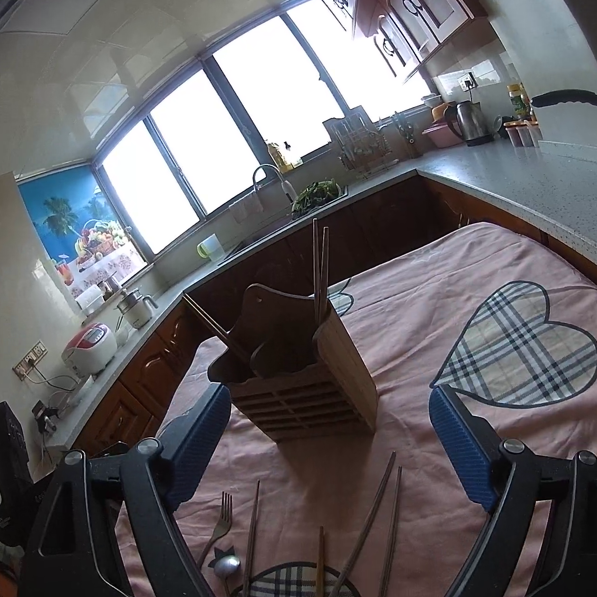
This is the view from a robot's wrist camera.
Prompt: If someone viewed this photo upside down, would the kettle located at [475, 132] look higher than the rice cooker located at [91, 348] to them?
Response: no

Prompt: If the rice cooker slid into the kettle, which way would the kettle get knocked from the camera's view, right or left?
Response: right

Prompt: For an arm entering from the left edge of the camera's view, which of the kettle or the sink tap is first in line?
Response: the sink tap

Prompt: At a constant speed, which of the kettle or the sink tap would the camera reach later if heading straight for it?
Response: the sink tap

Prompt: If an object at the centre and the rice cooker were listed from right to left, would the rice cooker be listed after or before the centre object?
Response: after

